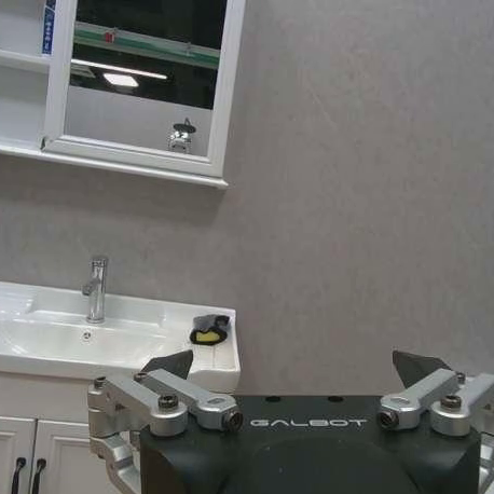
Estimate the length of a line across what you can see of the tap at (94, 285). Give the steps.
Real size: about 19.4 cm
Endpoints: (92, 323), (96, 256)
Apparent size = sqrt((96 - 92)^2 + (323 - 256)^2) = 67 px
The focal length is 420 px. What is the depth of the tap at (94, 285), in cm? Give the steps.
Distance = focal length * real size / apparent size = 420 * 19.4 / 67 = 121.6 cm
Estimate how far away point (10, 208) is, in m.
1.197
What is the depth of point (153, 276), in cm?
127.1
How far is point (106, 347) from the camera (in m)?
1.144
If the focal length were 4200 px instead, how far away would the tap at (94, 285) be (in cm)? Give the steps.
Distance = focal length * real size / apparent size = 4200 * 19.4 / 67 = 1216.1 cm
